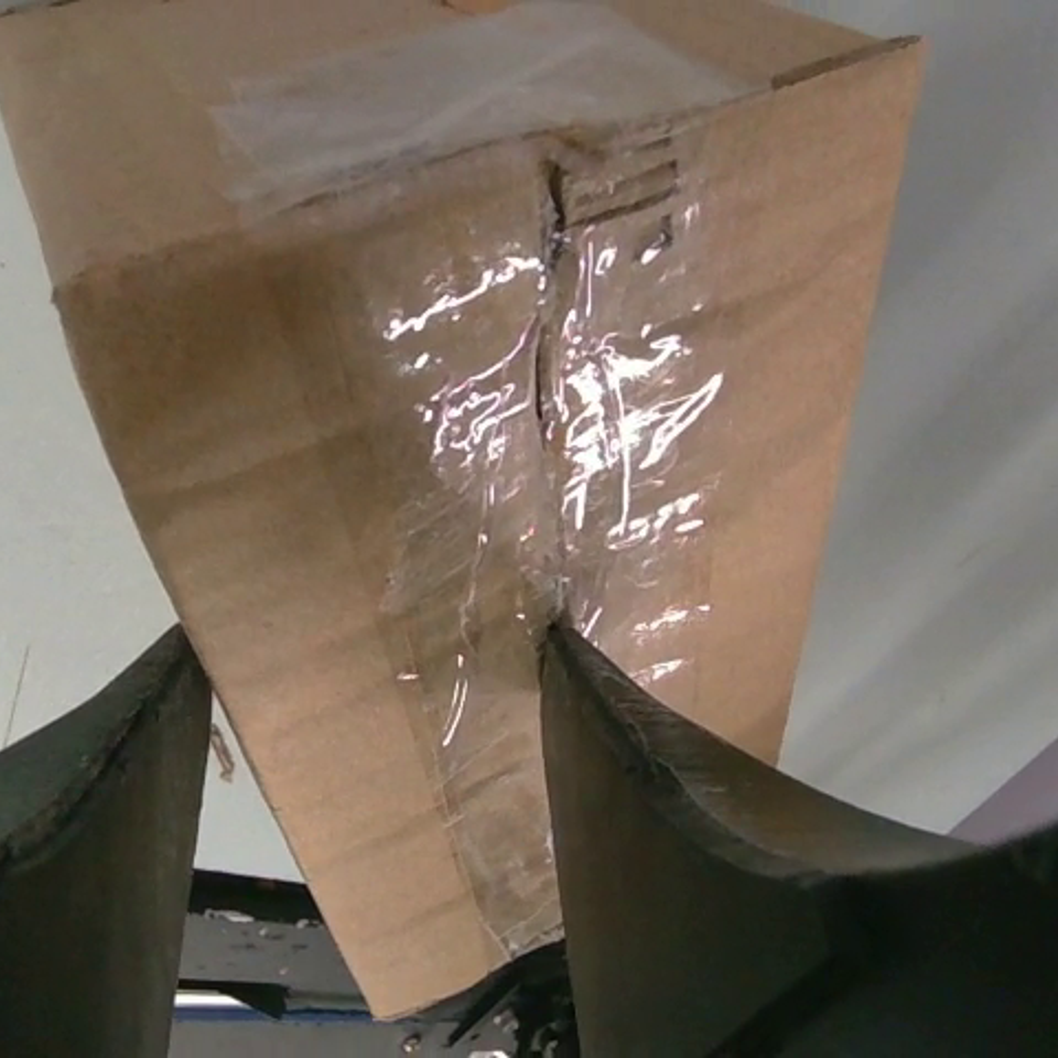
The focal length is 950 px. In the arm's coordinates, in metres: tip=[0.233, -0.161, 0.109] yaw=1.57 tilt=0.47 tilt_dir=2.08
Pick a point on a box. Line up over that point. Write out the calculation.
Box: pixel (468, 329)
Where the gripper would land: (379, 643)
Error right in the image ≈ 0.003 m
Error up in the image ≈ 0.060 m
Image right, in the arm's axes = (cos(yaw), sin(yaw)) = (cos(1.57), sin(1.57)) = (0.001, 1.000)
Image up, in the arm's axes = (-sin(yaw), cos(yaw)) = (-1.000, 0.001)
Move = error right × image right + error up × image up = 0.003 × (0.001, 1.000) + 0.060 × (-1.000, 0.001) = (-0.060, 0.003) m
New position = tip + move = (0.233, -0.161) + (-0.060, 0.003) = (0.173, -0.158) m
Length of the move = √((-0.060)² + 0.003²) = 0.060 m
Lined up to begin with (within 0.02 m)? 0.060 ≥ 0.02, so no
